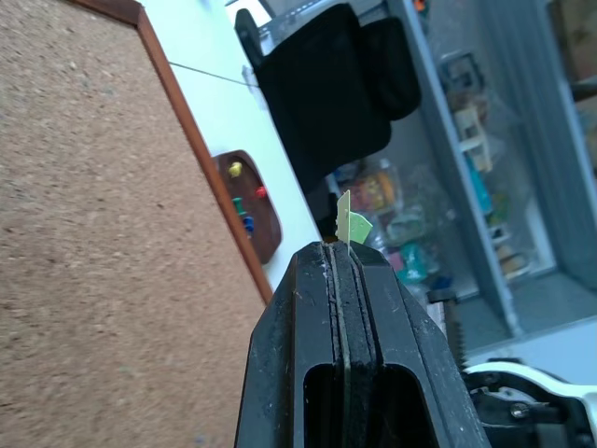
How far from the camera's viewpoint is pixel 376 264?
0.251 ft

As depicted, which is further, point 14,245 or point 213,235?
point 213,235

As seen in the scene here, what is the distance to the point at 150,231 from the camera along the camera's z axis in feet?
0.542

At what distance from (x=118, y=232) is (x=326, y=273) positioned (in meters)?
0.104

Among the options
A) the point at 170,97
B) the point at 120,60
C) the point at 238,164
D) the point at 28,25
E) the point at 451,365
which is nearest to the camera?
the point at 451,365

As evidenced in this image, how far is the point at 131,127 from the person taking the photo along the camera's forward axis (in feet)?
0.594

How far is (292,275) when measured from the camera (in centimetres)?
7.8

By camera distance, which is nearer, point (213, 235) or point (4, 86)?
point (4, 86)

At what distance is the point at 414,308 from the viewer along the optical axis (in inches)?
2.74

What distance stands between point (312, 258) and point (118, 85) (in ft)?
0.521

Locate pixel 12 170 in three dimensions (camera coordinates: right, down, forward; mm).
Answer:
(-89, -17, 113)

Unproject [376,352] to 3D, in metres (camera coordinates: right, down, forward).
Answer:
(0.013, 0.021, 0.061)

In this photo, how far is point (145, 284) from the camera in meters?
0.150

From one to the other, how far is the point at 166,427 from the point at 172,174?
12.5 cm

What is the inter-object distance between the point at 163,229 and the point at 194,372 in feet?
0.220

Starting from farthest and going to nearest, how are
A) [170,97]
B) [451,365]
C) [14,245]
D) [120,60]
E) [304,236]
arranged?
[304,236] > [170,97] > [120,60] > [14,245] > [451,365]

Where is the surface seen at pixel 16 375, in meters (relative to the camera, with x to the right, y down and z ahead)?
(-0.073, 0.039, 0.094)

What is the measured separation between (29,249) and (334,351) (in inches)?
3.95

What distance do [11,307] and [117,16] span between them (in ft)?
0.576

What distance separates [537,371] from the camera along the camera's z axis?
189 mm

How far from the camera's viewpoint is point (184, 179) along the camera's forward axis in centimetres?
21.3

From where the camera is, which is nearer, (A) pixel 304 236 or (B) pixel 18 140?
(B) pixel 18 140

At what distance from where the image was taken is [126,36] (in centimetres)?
21.0
